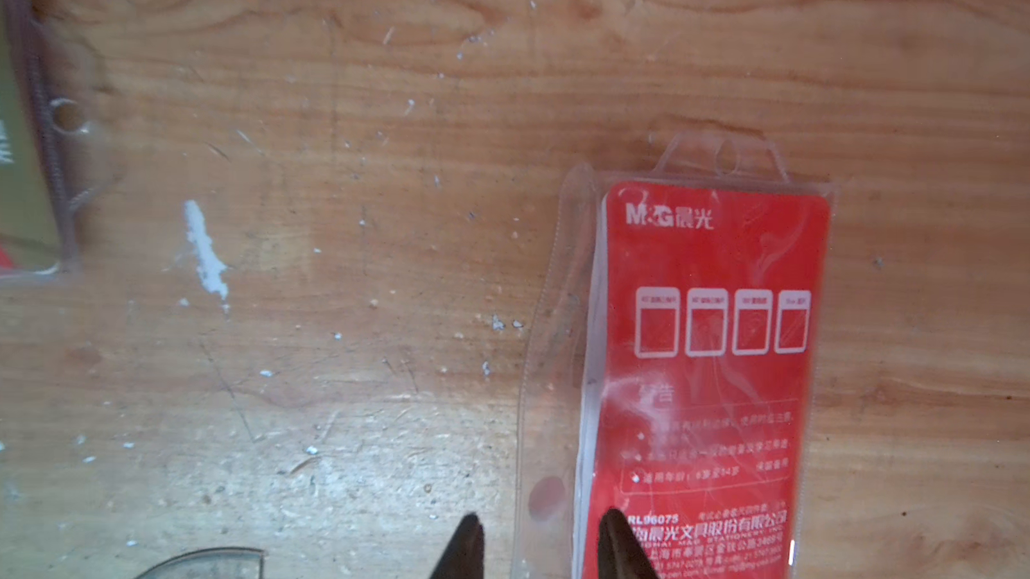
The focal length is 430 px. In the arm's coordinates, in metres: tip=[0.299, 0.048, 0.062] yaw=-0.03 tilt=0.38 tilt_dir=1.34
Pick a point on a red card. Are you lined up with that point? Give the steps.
Red card: at (713, 269)
Spot straight below the gripper: (534, 435)
Error right in the image: about 0.052 m
Error up in the image: about 0.054 m
Image right, in the arm's axes = (cos(yaw), sin(yaw)) = (cos(-0.03), sin(-0.03)) = (1.000, -0.030)
Image up, in the arm's axes = (-sin(yaw), cos(yaw)) = (0.030, 1.000)
Move = error right * image right + error up * image up = 0.052 * (1.000, -0.030) + 0.054 * (0.030, 1.000) = (0.054, 0.052) m
Target = tip + move = (0.299, 0.048) + (0.054, 0.052) = (0.353, 0.100) m
Length of the move = sqrt(0.054^2 + 0.052^2) = 0.075 m
Lined up (within 0.02 m)? 0.075 >= 0.02, so no
